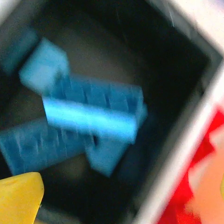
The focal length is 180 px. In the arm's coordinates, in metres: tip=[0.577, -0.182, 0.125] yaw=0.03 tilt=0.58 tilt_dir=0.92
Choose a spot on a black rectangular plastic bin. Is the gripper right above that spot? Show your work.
Black rectangular plastic bin: pixel (189, 51)
Where the gripper would land: (99, 152)
Error right in the picture ≈ 0.057 m
Error up in the picture ≈ 0.080 m
Picture right, in the arm's axes = (cos(yaw), sin(yaw)) = (cos(0.03), sin(0.03)) = (1.000, 0.030)
Picture up, in the arm's axes = (-sin(yaw), cos(yaw)) = (-0.030, 1.000)
Move = error right × picture right + error up × picture up = 0.057 × (1.000, 0.030) + 0.080 × (-0.030, 1.000) = (0.055, 0.082) m
Goal = tip + move = (0.577, -0.182) + (0.055, 0.082) = (0.632, -0.100) m
Length of the move = √(0.055² + 0.082²) = 0.099 m
Lined up (within 0.02 m)? 0.099 ≥ 0.02, so no
